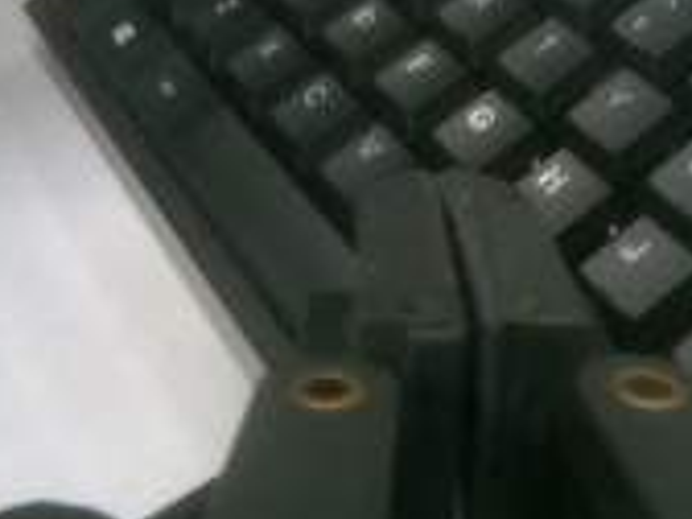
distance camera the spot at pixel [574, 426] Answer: 7 centimetres
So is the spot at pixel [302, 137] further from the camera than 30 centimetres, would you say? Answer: no
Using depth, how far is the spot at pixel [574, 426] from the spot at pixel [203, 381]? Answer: 11 centimetres
